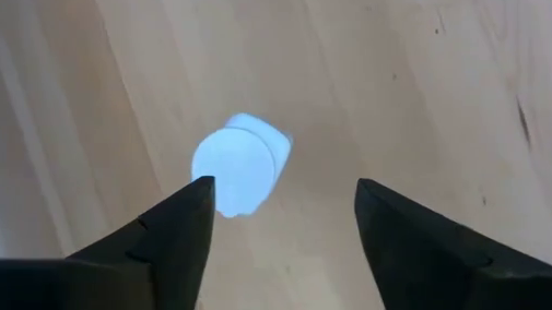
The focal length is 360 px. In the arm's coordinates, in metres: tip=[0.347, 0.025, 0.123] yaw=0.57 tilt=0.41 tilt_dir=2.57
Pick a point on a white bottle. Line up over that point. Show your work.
White bottle: pixel (243, 153)
Going straight down, the gripper lands at: (305, 165)
Gap right in the picture ≈ -0.024 m
Gap up in the picture ≈ 0.012 m
Picture right, in the arm's axes = (cos(yaw), sin(yaw)) = (cos(0.57), sin(0.57)) = (0.842, 0.540)
Picture up, in the arm's axes = (-sin(yaw), cos(yaw)) = (-0.540, 0.842)
Move = gap right * picture right + gap up * picture up = -0.024 * (0.842, 0.540) + 0.012 * (-0.540, 0.842) = (-0.027, -0.003) m
Goal = tip + move = (0.347, 0.025) + (-0.027, -0.003) = (0.320, 0.022) m
Distance to move = sqrt((-0.027)^2 + (-0.003)^2) = 0.027 m
Lined up before moving (within 0.02 m)? 0.027 >= 0.02, so no
